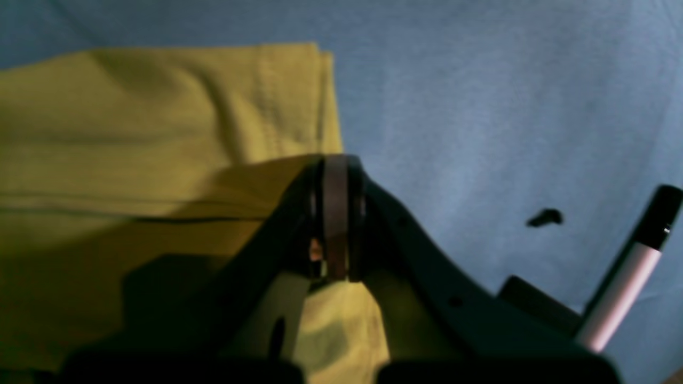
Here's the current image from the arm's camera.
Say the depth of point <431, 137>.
127 mm.
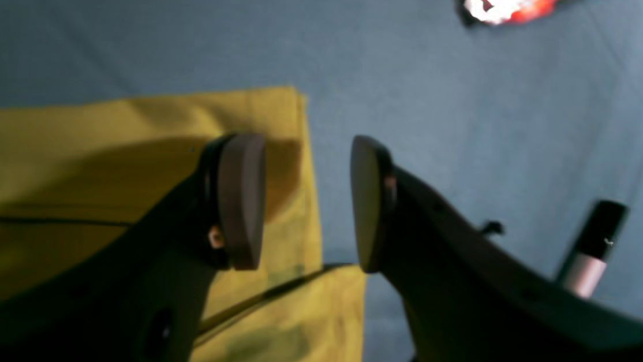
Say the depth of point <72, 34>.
108 mm.
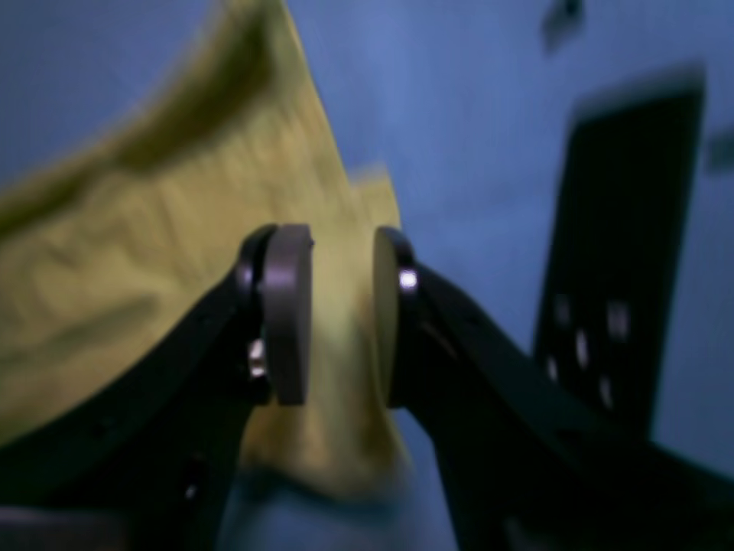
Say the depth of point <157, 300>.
227 mm.
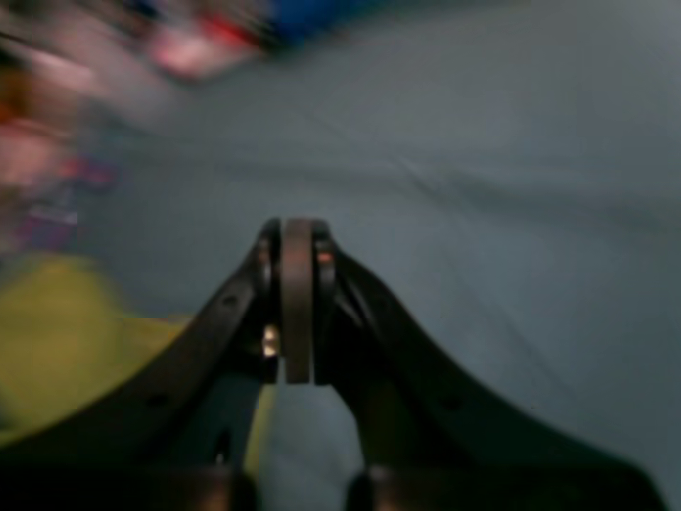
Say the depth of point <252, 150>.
376 mm.
